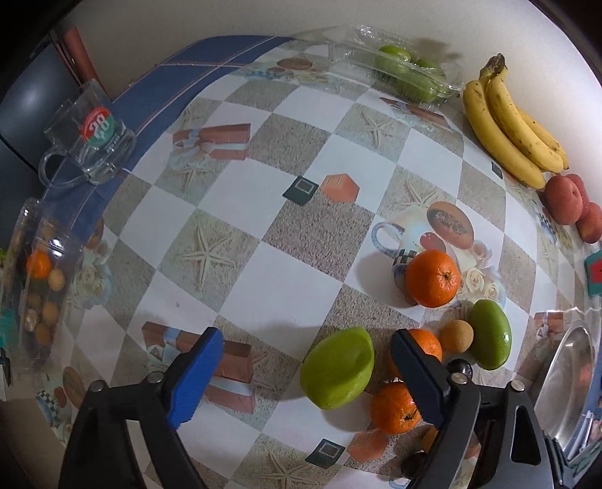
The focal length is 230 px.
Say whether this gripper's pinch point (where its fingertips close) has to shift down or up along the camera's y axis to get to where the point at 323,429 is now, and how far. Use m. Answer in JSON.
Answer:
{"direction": "down", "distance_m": 0.078}

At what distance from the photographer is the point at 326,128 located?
0.19m

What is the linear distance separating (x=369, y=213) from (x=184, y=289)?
15.1 cm

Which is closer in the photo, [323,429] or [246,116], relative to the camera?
[323,429]

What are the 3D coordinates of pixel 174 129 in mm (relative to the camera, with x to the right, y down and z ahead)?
(-147, -152, 197)

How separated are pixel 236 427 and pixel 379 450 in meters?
0.10

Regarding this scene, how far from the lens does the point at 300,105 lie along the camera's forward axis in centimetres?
19.7

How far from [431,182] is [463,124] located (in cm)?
15.1

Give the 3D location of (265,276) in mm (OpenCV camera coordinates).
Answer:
(-27, 8, 158)

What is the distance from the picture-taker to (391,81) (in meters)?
0.21

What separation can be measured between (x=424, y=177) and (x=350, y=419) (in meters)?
0.21

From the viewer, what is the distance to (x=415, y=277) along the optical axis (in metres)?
0.14

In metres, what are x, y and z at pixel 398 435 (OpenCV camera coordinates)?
(0.069, 0.126, 0.127)

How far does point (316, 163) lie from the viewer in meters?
0.18

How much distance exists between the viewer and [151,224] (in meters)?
0.17

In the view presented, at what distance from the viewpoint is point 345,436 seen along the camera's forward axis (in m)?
0.13

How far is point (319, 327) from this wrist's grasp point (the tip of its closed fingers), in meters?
0.02

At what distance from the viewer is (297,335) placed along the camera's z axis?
0.484 feet

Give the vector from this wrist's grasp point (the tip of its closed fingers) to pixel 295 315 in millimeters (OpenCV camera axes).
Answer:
(-6, -1, 20)

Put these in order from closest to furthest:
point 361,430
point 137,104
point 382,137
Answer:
point 361,430
point 382,137
point 137,104

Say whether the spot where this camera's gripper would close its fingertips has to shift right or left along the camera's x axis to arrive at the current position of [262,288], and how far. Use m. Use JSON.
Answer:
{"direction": "left", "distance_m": 0.029}

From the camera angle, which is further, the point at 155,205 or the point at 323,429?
the point at 155,205

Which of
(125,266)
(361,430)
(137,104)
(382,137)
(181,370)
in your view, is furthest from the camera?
(137,104)

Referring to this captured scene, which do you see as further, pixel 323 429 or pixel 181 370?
pixel 323 429

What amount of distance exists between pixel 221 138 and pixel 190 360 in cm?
19.9

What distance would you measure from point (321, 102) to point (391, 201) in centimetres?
13.4

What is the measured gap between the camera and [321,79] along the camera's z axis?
218mm
